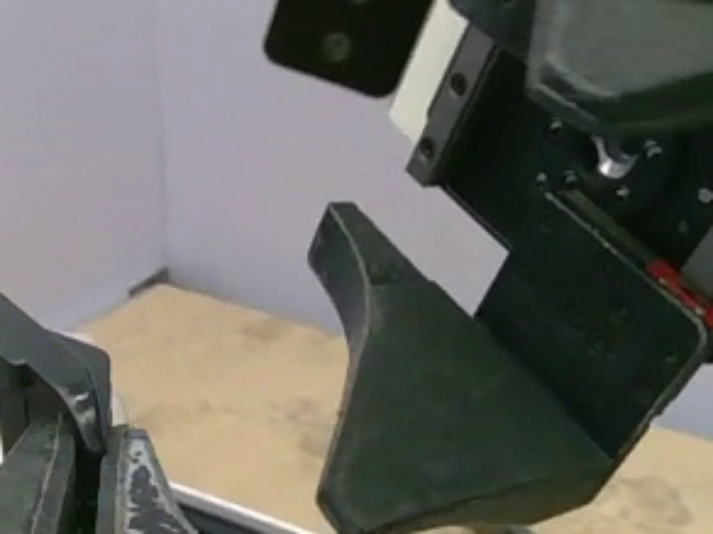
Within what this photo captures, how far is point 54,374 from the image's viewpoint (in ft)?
0.444

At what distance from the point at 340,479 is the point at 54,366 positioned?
0.083 metres

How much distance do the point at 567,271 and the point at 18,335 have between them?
0.481ft

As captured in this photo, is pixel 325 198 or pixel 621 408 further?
pixel 325 198

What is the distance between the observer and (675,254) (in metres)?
0.248

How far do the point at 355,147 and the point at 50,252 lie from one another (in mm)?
292

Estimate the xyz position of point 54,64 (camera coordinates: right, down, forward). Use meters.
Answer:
(-0.264, -0.178, 0.892)

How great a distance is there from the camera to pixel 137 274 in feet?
3.491

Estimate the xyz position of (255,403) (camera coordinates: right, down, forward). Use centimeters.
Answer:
(-8.4, 11.1, 85.0)

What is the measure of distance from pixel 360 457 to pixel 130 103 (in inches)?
32.90

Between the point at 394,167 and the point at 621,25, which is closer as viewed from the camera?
the point at 621,25

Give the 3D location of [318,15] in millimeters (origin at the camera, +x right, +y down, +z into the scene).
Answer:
(-12, -71, 299)

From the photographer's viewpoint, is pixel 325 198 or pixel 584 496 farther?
pixel 325 198

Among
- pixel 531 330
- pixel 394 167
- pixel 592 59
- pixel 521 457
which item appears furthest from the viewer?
pixel 394 167

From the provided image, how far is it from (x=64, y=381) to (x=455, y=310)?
0.148m

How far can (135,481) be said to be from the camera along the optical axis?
4.51 inches

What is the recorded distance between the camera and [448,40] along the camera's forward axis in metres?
0.292

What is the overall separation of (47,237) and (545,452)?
0.766 meters

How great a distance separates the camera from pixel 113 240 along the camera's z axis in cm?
101.4

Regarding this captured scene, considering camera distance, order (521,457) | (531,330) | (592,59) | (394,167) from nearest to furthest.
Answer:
1. (592,59)
2. (521,457)
3. (531,330)
4. (394,167)

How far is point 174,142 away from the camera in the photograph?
1048 millimetres

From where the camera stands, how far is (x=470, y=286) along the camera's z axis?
923 millimetres

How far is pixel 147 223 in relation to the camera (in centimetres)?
105.8
